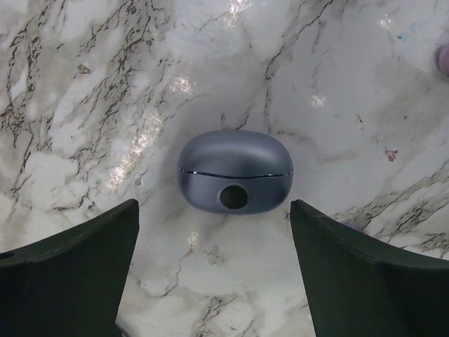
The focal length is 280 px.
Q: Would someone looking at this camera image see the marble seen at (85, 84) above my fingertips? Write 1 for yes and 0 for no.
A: 1.
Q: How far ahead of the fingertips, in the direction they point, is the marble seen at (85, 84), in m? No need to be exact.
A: 0.05 metres from the fingertips.
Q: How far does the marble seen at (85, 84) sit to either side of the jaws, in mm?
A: 72 millimetres left to line up with the marble seen at (85, 84).
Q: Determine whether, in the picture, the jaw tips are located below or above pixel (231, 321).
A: In the picture, the jaw tips are above pixel (231, 321).
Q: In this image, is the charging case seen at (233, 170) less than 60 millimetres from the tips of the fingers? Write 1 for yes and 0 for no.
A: 1
